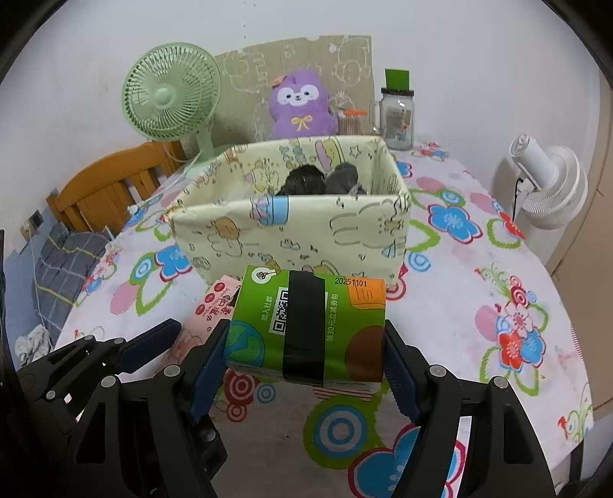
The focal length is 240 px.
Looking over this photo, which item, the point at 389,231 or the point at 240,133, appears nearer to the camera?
the point at 389,231

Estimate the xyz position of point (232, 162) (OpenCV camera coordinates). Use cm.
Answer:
(-9.3, -12.8, 27.4)

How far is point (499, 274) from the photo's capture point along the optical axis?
200 mm

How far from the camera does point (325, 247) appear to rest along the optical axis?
6.84 inches

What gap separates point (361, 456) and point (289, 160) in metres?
0.310

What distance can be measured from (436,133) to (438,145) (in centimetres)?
9.5

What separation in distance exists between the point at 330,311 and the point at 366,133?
0.547 m

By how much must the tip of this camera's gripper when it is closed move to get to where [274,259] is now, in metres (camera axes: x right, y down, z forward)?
(-0.026, -0.039, 0.065)

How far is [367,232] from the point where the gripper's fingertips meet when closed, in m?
0.077

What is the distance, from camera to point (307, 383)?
3.79 inches

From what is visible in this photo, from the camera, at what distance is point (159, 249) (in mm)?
310

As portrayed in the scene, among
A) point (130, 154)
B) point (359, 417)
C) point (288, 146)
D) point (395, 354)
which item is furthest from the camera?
point (130, 154)

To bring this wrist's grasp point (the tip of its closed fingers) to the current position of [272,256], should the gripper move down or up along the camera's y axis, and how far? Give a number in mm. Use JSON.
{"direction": "up", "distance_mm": 41}

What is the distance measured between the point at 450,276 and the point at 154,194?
0.606 metres

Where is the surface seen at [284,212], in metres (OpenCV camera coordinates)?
(-0.014, -0.034, 0.155)

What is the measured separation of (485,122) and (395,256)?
0.685 meters

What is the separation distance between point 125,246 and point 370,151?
42.2 centimetres

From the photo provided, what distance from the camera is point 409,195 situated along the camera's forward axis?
143 millimetres

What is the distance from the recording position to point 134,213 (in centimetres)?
41.7

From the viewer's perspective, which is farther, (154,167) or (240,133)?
(154,167)

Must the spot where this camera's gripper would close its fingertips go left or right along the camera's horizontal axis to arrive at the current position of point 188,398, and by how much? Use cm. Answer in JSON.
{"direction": "left", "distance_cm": 4.1}

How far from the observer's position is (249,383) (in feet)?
0.551

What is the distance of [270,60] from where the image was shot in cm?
42.1

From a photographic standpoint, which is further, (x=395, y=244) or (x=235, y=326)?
(x=395, y=244)

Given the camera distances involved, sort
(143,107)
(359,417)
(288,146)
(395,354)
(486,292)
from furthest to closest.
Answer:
(143,107) > (288,146) > (486,292) > (359,417) > (395,354)

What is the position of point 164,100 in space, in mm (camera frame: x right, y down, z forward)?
(-258, -299, 301)

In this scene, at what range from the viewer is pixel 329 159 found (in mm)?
267
